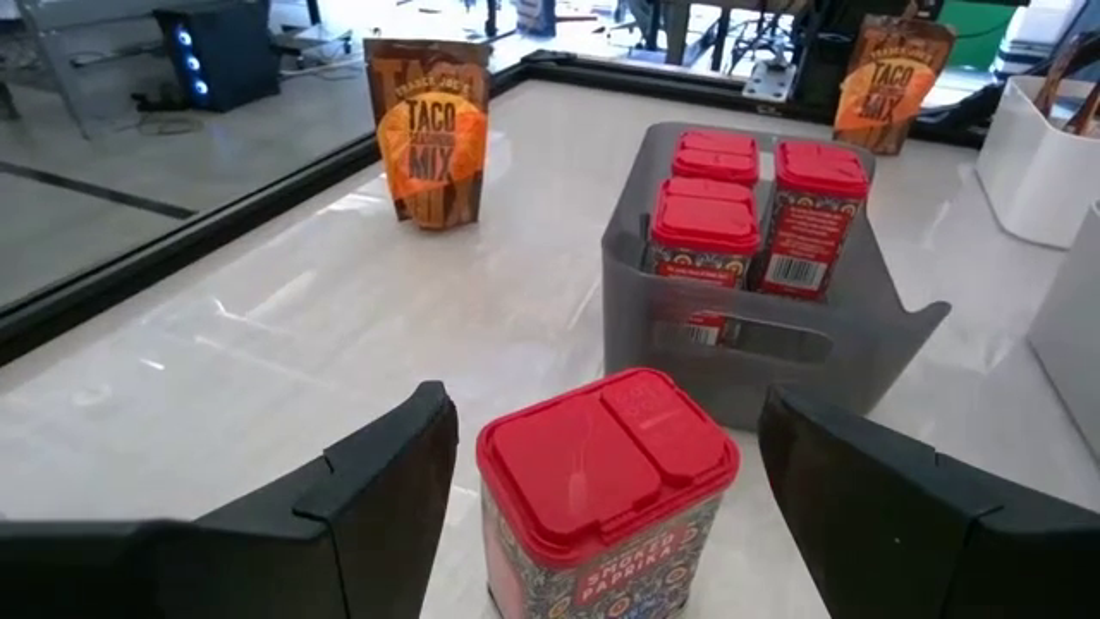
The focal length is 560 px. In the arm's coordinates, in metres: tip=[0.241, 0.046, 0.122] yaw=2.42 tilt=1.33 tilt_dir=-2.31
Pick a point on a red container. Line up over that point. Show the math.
Red container: pixel (600, 490)
Spot straight below the gripper: (593, 522)
Offset right in the picture ≈ 0.001 m
Offset up in the picture ≈ 0.008 m
Picture right, in the arm's axes = (cos(yaw), sin(yaw)) = (cos(2.42), sin(2.42)) = (-0.751, 0.661)
Picture up, in the arm's axes = (-sin(yaw), cos(yaw)) = (-0.661, -0.751)
Move = offset right · picture right + offset up · picture up = 0.001 · (-0.751, 0.661) + 0.008 · (-0.661, -0.751) = (-0.006, -0.005) m
Goal = tip + move = (0.241, 0.046) + (-0.006, -0.005) = (0.235, 0.041) m
Length of the move = √((-0.006)² + (-0.005)²) = 0.008 m
Already lined up (within 0.02 m)? 0.008 < 0.02, so yes
